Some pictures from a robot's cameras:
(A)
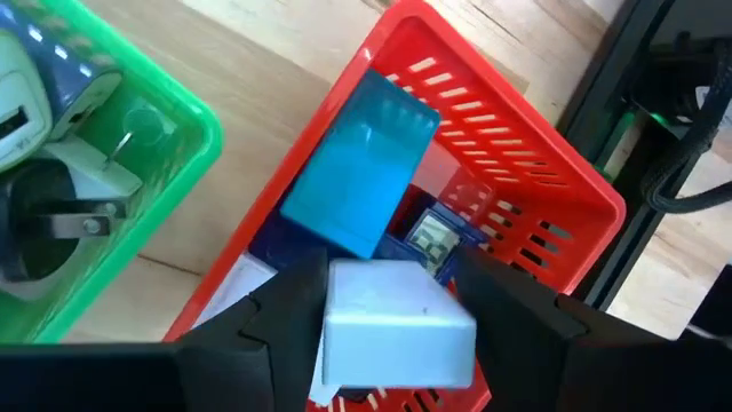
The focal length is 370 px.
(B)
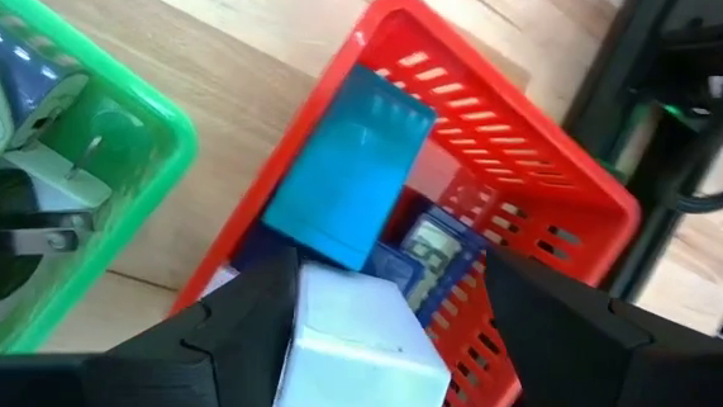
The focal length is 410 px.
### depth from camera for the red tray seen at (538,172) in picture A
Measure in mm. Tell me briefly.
That's 145 mm.

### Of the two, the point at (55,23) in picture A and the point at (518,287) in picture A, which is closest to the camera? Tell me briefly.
The point at (518,287) in picture A, by the look of it.

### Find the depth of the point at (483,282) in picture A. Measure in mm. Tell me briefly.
I'd say 86 mm.

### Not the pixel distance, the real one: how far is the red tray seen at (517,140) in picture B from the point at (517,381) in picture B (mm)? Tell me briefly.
Estimated: 83 mm.

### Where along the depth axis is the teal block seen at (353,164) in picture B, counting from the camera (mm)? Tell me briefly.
Estimated at 130 mm.

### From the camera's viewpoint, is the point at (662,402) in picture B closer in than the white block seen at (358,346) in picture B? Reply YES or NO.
YES

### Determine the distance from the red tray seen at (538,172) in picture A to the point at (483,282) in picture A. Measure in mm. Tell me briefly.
It comes to 77 mm.

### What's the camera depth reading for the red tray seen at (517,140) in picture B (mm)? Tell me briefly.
134 mm from the camera.

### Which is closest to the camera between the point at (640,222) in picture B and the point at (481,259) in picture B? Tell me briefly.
The point at (481,259) in picture B is in front.

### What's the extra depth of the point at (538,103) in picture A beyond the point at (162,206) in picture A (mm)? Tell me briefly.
Approximately 88 mm.

